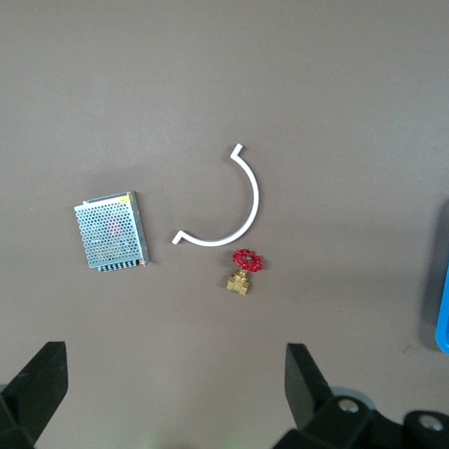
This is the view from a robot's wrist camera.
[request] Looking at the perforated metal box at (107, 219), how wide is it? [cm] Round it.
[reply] Maybe 11cm.
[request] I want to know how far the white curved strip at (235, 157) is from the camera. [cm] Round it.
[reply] Approximately 60cm.
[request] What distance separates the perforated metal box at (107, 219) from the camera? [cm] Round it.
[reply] 63cm.
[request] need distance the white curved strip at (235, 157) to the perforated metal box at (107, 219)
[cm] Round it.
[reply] About 24cm apart.
